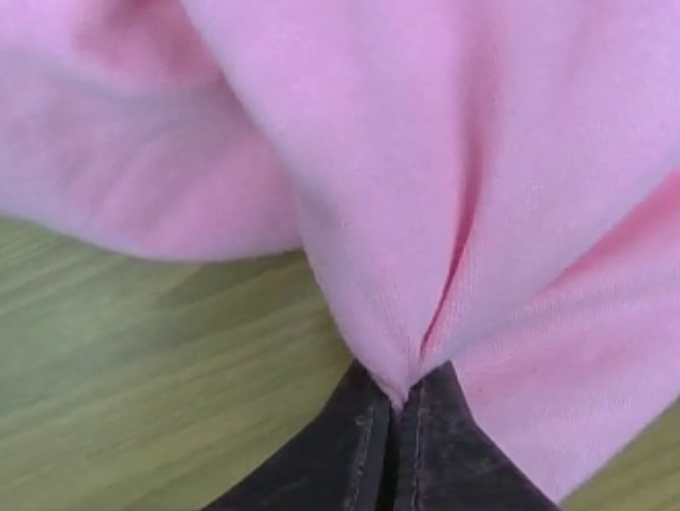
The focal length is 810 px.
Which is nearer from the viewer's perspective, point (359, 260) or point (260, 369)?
point (359, 260)

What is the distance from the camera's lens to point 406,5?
164 mm

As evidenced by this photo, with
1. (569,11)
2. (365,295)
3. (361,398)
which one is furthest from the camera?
(569,11)

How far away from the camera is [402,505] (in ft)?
0.26

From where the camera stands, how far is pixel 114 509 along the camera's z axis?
0.730ft

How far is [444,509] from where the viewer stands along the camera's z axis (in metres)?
0.08

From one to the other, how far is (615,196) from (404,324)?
0.193 feet

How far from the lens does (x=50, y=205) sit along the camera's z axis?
18.0cm

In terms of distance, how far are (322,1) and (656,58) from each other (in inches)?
2.78

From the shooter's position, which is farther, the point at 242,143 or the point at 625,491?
the point at 625,491

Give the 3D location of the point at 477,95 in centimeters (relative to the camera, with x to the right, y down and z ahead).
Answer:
(2.8, -3.3, 16.3)

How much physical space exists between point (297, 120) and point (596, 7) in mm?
67

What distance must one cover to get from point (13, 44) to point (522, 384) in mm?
132

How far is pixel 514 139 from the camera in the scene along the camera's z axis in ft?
0.53

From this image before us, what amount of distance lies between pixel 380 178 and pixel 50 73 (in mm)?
69

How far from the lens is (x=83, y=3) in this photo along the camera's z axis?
0.537ft

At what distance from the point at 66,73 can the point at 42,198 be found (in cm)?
2.8

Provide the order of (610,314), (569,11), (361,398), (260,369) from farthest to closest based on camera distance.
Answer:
(260,369), (610,314), (569,11), (361,398)

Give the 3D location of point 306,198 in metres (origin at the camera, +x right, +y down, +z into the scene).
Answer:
(-0.006, -0.011, 0.158)

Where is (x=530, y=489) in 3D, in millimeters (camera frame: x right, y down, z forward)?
(20, 24, 82)

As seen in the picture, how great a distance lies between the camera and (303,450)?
0.10m

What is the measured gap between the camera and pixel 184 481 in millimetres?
222

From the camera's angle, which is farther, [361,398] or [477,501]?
[361,398]
